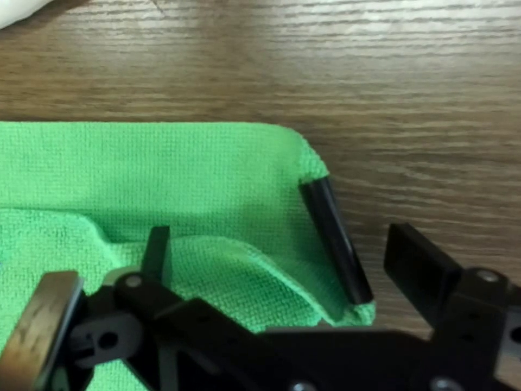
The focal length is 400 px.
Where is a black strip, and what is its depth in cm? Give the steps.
Position in the image: (337, 239)
Endpoints: (312, 180), (359, 304)
Size in the image = √((359 − 312)² + (304 − 180)²) = 133 px
Actual size ≈ 5.4 cm
Distance = focal length × actual size / size in the image = 400 × 5.4 / 133 = 16.2 cm
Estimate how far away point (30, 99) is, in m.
0.184
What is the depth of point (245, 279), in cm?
15.8
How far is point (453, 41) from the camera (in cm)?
16.3
